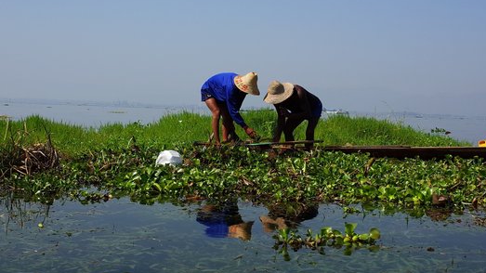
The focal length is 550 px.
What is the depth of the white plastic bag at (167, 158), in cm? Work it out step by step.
Edges: (156, 159), (182, 159)
Real size ≈ 39.8 cm
Size in the image = 182 - 156 = 26 px
Distance = focal length * real size / size in the image = 550 * 39.8 / 26 = 841.9 cm
